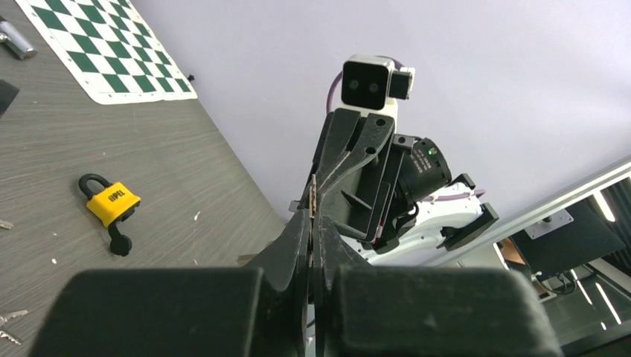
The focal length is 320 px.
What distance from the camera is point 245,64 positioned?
792 mm

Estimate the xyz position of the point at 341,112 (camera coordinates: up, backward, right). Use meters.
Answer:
(0.056, -0.268, 0.022)

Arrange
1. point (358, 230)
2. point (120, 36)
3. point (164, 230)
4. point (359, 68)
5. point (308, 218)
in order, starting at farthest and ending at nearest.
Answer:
point (120, 36)
point (164, 230)
point (359, 68)
point (358, 230)
point (308, 218)

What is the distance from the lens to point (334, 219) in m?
0.224

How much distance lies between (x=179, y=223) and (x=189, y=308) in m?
0.500

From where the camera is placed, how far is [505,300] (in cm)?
3.2

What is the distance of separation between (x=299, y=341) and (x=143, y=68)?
70.6cm

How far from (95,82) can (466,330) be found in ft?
1.991

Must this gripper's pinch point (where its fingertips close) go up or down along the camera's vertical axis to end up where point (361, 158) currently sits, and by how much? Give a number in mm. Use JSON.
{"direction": "up", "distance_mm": 33}

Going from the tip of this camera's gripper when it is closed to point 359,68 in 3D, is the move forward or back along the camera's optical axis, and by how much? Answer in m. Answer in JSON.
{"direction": "forward", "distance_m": 0.130}

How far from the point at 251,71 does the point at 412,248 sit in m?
0.561

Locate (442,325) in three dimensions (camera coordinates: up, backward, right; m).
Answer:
(-0.014, -0.031, 0.012)

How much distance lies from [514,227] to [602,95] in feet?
1.150

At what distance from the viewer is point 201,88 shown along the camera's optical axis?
2.687 ft

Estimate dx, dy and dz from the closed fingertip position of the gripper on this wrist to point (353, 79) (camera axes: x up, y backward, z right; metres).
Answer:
(0.107, -0.138, 0.037)

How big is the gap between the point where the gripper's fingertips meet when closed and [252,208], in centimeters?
59.0

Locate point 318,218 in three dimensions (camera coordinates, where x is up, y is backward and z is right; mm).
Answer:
(-16, -131, 1)

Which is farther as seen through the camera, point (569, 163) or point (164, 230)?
point (569, 163)

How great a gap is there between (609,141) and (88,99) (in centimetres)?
103.8

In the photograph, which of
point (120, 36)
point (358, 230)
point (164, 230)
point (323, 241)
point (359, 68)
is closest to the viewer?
point (323, 241)

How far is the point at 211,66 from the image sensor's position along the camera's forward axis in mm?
805

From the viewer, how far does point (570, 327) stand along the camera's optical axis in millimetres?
3921

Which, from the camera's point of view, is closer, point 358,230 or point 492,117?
point 358,230

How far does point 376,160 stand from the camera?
0.253m

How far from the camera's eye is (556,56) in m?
0.705

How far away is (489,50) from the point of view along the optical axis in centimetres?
71.9

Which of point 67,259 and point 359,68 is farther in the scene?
point 67,259
